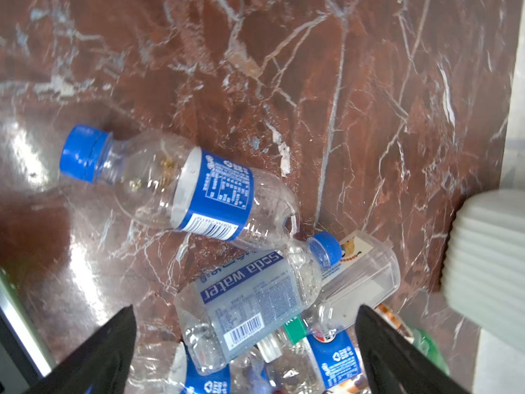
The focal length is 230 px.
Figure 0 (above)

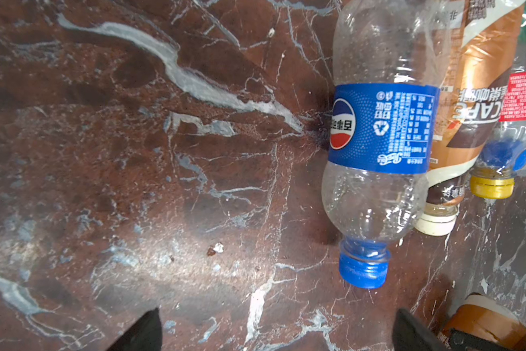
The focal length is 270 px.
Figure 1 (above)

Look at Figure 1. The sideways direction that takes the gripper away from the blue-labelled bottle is left.
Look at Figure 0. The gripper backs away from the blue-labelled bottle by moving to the right.
